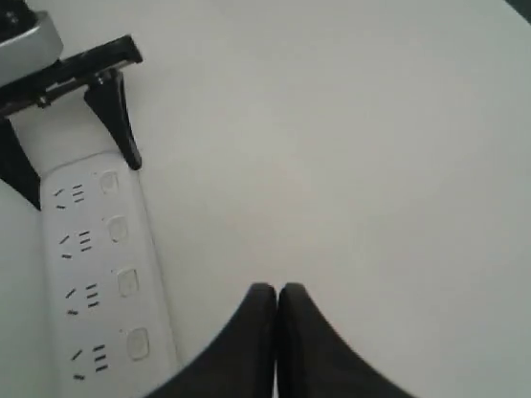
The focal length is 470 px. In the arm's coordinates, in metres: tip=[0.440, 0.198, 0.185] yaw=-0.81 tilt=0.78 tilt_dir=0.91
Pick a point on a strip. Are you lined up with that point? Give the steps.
Strip: at (108, 287)
Going straight down, the gripper lands at: (310, 386)
Offset right in the image: about -0.135 m
Offset up in the image: about 0.061 m
Image right, in the arm's axes = (cos(yaw), sin(yaw)) = (cos(-0.81), sin(-0.81)) = (0.689, -0.724)
Image up, in the arm's axes = (-sin(yaw), cos(yaw)) = (0.724, 0.689)
Move = offset right * image right + offset up * image up = -0.135 * (0.689, -0.724) + 0.061 * (0.724, 0.689) = (-0.049, 0.140) m
Goal = tip + move = (0.440, 0.198) + (-0.049, 0.140) = (0.391, 0.338) m
Length of the move = sqrt((-0.049)^2 + 0.140^2) = 0.148 m
Lined up (within 0.02 m)? 0.148 >= 0.02, so no
